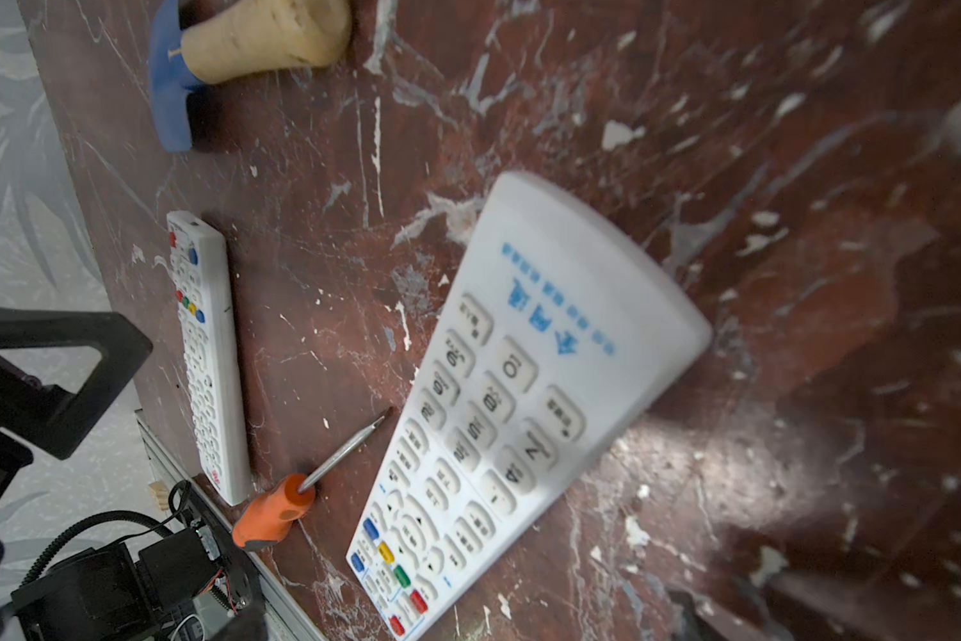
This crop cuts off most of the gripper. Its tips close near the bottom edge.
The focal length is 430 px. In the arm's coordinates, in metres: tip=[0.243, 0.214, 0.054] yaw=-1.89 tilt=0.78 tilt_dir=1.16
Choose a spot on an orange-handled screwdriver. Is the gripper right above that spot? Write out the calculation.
Orange-handled screwdriver: at (273, 515)
Spot straight below the gripper: (570, 521)
Offset right in the image ~ -0.169 m
Offset up in the image ~ -0.079 m
Image right, in the arm's axes = (cos(yaw), sin(yaw)) = (cos(-1.89), sin(-1.89)) = (-0.314, -0.949)
Image up, in the arm's axes = (-sin(yaw), cos(yaw)) = (0.949, -0.314)
Move = offset right * image right + offset up * image up = -0.169 * (-0.314, -0.949) + (-0.079) * (0.949, -0.314) = (-0.022, 0.185) m
Goal = tip + move = (0.243, 0.214) + (-0.022, 0.185) = (0.221, 0.399) m
Length of the move = sqrt((-0.022)**2 + 0.185**2) = 0.186 m
Lined up (within 0.02 m)? 0.186 >= 0.02, so no
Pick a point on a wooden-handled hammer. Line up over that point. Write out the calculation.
Wooden-handled hammer: at (234, 56)
Spot straight below the gripper: (570, 521)
Offset right in the image ~ -0.132 m
Offset up in the image ~ 0.122 m
Image right, in the arm's axes = (cos(yaw), sin(yaw)) = (cos(-1.89), sin(-1.89)) = (-0.314, -0.949)
Image up, in the arm's axes = (-sin(yaw), cos(yaw)) = (0.949, -0.314)
Move = offset right * image right + offset up * image up = -0.132 * (-0.314, -0.949) + 0.122 * (0.949, -0.314) = (0.157, 0.087) m
Goal = tip + move = (0.243, 0.214) + (0.157, 0.087) = (0.400, 0.301) m
Length of the move = sqrt(0.157**2 + 0.087**2) = 0.179 m
Already lined up (within 0.02 m)? 0.179 >= 0.02, so no
